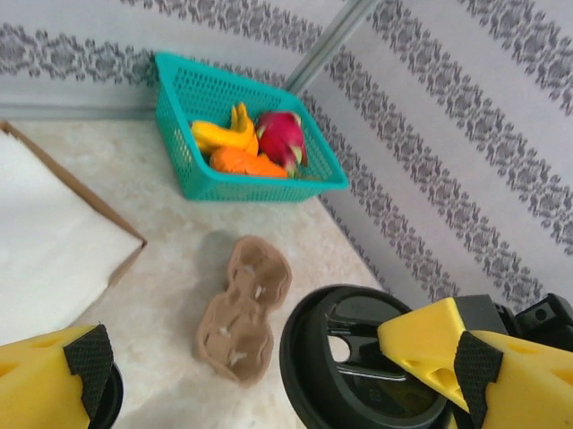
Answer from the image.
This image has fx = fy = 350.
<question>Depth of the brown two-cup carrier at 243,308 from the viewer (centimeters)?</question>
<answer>47.0</answer>
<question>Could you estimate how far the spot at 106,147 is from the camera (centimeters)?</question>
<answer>52.4</answer>
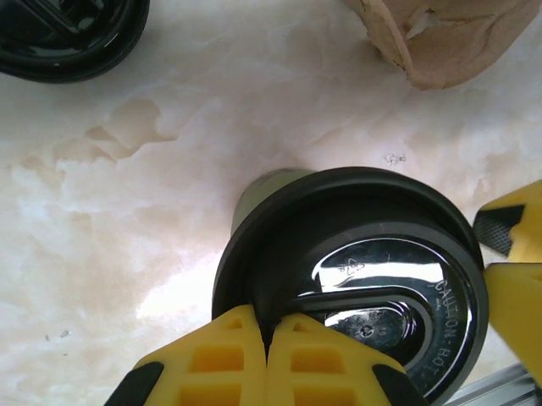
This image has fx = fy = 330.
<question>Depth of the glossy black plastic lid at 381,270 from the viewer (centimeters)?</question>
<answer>8.8</answer>
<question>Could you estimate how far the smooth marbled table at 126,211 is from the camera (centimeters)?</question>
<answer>18.8</answer>
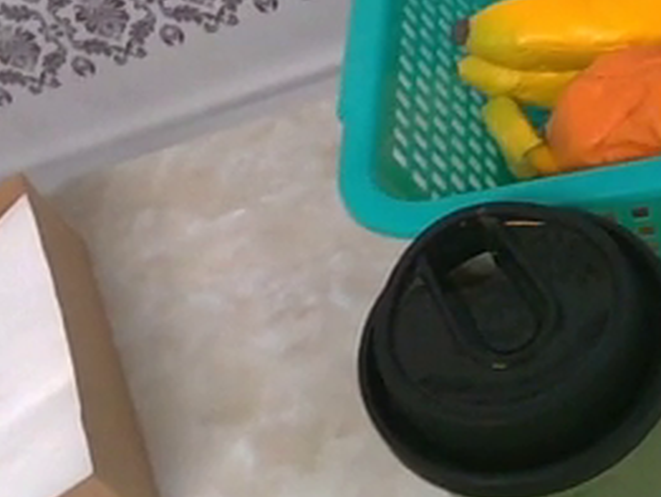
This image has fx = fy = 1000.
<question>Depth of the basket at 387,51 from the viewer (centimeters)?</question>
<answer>38.4</answer>
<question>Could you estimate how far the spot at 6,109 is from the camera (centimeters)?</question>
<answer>61.4</answer>
